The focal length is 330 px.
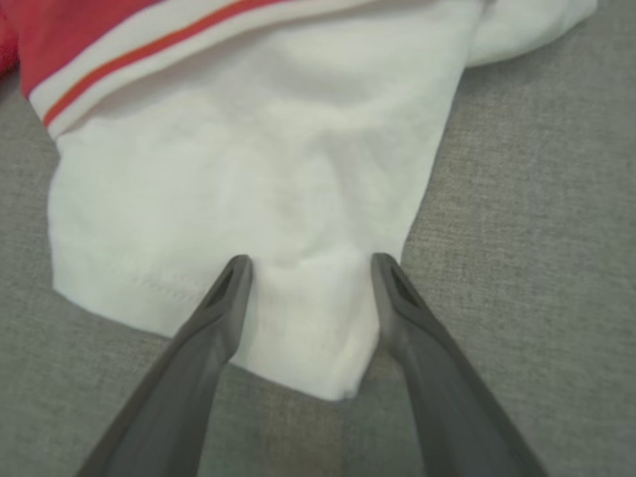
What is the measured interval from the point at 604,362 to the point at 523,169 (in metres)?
0.057

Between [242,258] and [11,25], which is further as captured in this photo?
[11,25]

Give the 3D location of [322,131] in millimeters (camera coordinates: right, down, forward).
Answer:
(1, -31, 96)

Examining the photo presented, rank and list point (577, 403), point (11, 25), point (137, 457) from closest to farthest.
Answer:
point (137, 457) < point (577, 403) < point (11, 25)

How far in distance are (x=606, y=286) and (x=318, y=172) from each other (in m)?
0.085

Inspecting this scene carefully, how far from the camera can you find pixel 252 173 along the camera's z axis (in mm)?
101

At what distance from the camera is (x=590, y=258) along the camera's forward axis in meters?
0.093

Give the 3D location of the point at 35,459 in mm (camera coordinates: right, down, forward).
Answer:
(-88, 69, 92)

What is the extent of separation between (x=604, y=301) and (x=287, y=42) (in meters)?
0.113

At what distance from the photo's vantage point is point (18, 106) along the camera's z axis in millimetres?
124

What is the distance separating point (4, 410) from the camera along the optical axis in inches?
3.77

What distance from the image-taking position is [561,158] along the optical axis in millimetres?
102

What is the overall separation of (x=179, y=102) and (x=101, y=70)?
24 mm

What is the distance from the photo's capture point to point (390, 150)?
0.096 metres

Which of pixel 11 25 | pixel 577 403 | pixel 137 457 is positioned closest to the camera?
pixel 137 457

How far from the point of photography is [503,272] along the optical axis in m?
0.093

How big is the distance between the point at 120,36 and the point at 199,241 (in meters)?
0.067

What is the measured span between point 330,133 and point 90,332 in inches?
3.82

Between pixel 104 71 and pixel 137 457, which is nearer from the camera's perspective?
pixel 137 457

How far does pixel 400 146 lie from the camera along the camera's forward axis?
96mm

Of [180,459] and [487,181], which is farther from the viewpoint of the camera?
[487,181]

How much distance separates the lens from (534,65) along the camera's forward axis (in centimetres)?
11.4

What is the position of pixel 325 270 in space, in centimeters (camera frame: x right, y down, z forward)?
(0.2, 0.9, 9.5)
